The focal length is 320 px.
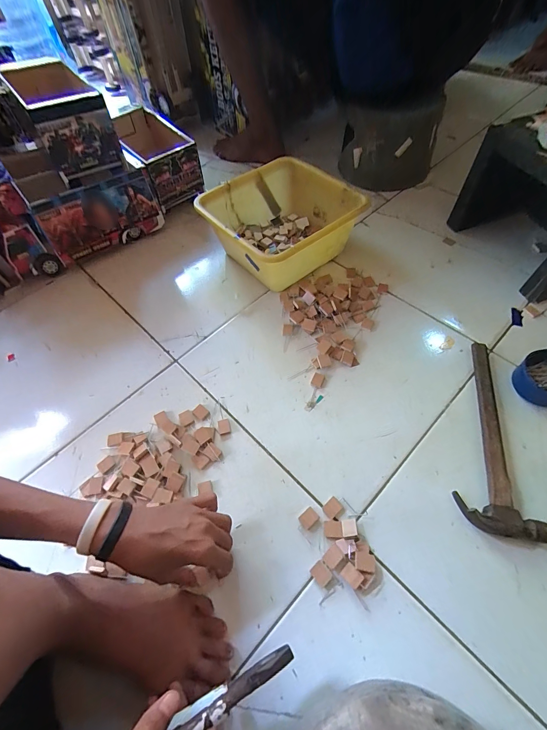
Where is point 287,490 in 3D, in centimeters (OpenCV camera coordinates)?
(2.0, 18.1, 46.7)

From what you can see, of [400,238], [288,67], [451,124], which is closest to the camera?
[400,238]

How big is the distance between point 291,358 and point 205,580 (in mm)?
352

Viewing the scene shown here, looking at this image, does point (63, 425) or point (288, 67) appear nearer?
point (63, 425)

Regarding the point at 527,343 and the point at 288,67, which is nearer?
the point at 527,343

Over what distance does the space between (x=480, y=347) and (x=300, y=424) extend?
13.24 inches

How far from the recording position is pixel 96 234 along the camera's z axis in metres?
0.71

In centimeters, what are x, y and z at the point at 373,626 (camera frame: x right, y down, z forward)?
(11.9, 31.0, 38.5)

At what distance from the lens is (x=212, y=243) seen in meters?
0.77

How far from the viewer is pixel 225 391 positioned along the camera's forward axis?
55.8 centimetres

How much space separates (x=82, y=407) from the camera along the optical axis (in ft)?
1.85

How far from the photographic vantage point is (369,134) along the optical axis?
780mm

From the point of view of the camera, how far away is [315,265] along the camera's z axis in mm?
675

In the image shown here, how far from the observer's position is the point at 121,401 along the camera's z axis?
0.56m

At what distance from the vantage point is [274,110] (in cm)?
81.9

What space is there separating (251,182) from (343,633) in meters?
0.81

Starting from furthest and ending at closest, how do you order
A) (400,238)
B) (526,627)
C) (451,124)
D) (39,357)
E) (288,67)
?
(451,124), (288,67), (400,238), (39,357), (526,627)

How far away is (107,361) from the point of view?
60.8cm

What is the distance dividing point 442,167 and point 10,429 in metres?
1.17

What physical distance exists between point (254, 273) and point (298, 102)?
785 millimetres

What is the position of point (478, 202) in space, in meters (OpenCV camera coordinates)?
(0.446, -0.354, 0.705)

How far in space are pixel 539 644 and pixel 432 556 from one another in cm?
13.2

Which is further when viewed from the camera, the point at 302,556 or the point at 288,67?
the point at 288,67
